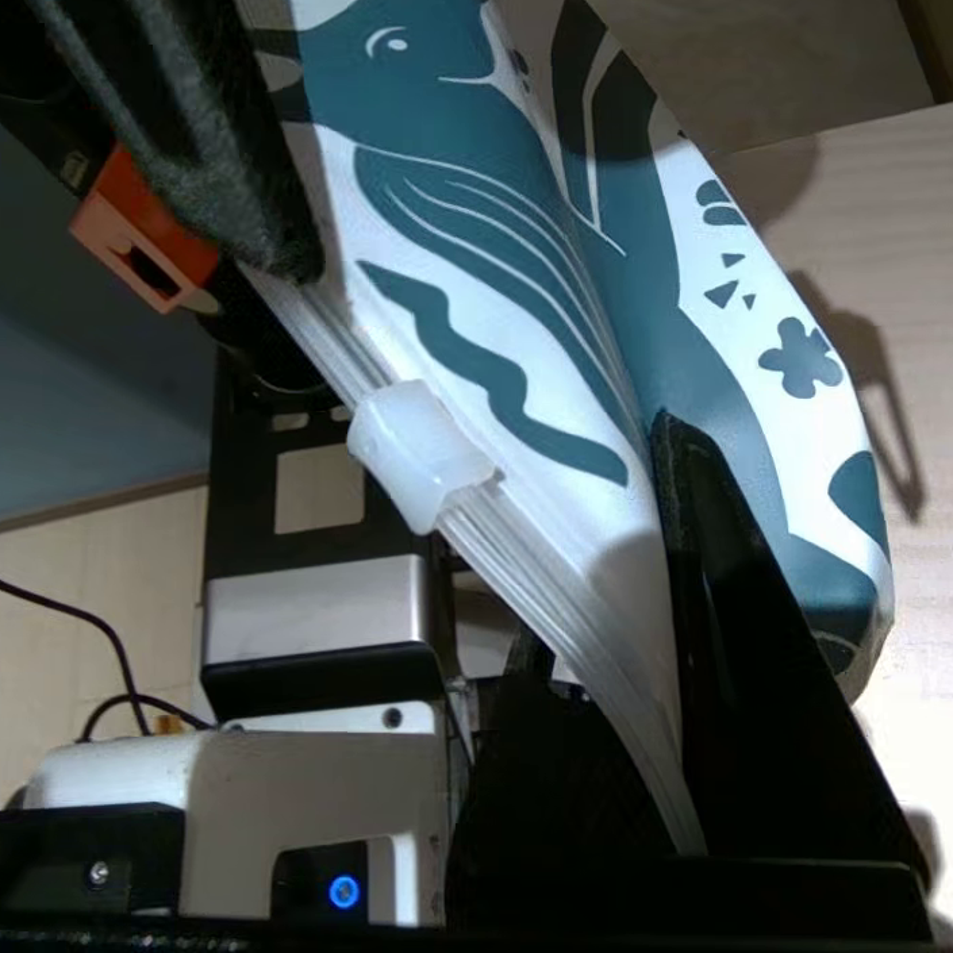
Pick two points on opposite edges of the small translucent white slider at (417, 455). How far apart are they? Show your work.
Physical size ~ 1.1 cm
Opposite edges: (366, 395), (450, 494)
Apparent size = sqrt((450 - 366)**2 + (494 - 395)**2) = 130 px
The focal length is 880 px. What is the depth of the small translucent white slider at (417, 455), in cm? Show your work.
Distance = focal length * physical size / apparent size = 880 * 1.1 / 130 = 7.4 cm
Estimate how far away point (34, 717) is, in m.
1.316
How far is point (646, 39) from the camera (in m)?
1.444
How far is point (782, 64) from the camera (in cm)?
133.7
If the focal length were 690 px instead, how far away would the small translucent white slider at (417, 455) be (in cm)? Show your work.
Distance = focal length * physical size / apparent size = 690 * 1.1 / 130 = 5.8 cm
